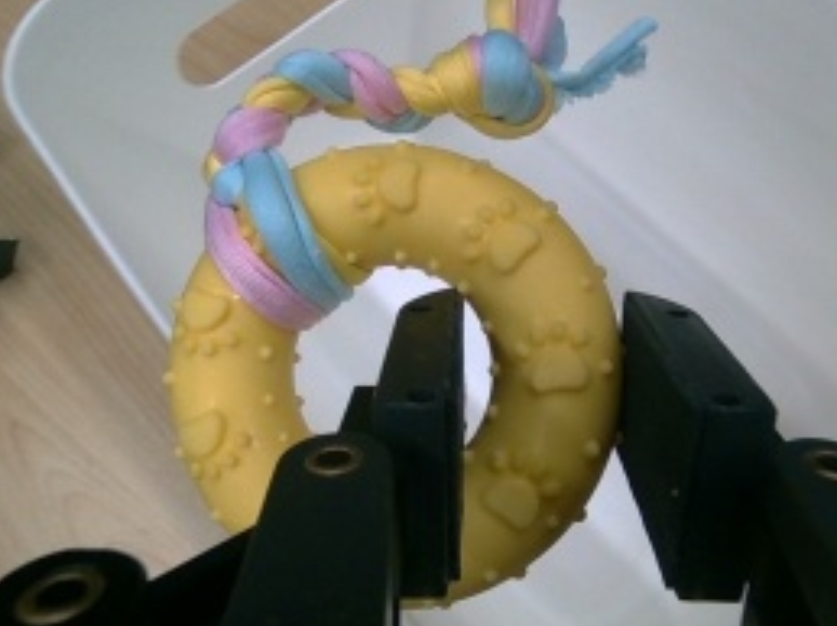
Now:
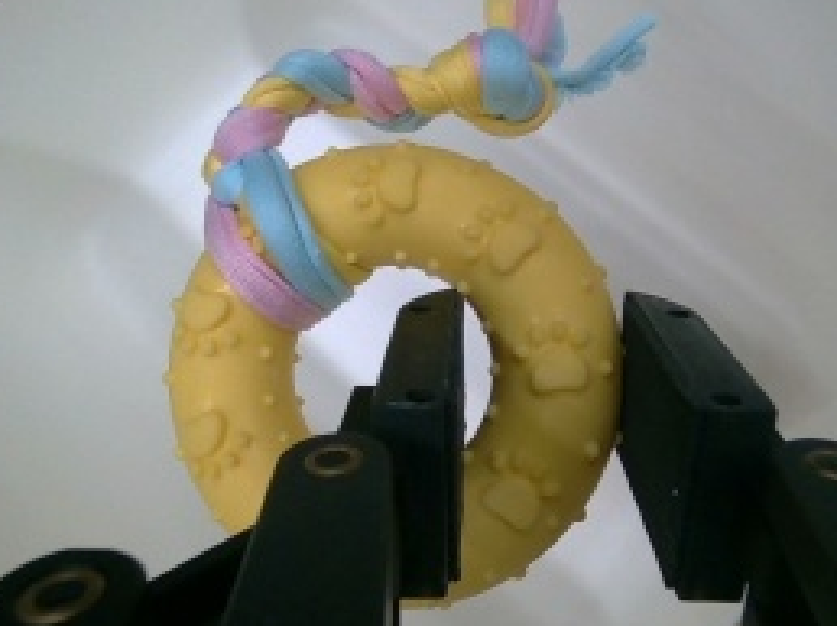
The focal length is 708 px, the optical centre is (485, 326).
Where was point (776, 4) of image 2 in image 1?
out of view
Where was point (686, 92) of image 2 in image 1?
[770, 183]
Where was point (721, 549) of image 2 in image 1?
on the gripper
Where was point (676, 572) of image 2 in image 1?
on the gripper
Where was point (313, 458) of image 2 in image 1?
on the gripper
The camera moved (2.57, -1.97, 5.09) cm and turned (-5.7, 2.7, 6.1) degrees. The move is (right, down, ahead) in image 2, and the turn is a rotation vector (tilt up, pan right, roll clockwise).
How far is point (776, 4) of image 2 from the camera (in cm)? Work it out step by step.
In image 1: out of view, so can't triangulate
Estimated depth ~ 15.0 cm
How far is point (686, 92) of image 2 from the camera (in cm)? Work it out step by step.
In image 1: (770, 183)
Lens distortion: small
Without the rotation = (770, 183) rotated by (5.7, -2.7, -6.1) degrees = (719, 83)
Disparity in x = 719 - 686 = 33 px
Pixels from centre = 719 - 485 = 234 px
Depth = (focal length * move right - pixels from centre * move ahead) / disparity = (708 * 2.57 - 234 * 5.09) / 33 = (1819.56 - 1191.06) / 33 = 628.5 / 33 = 19.0 cm
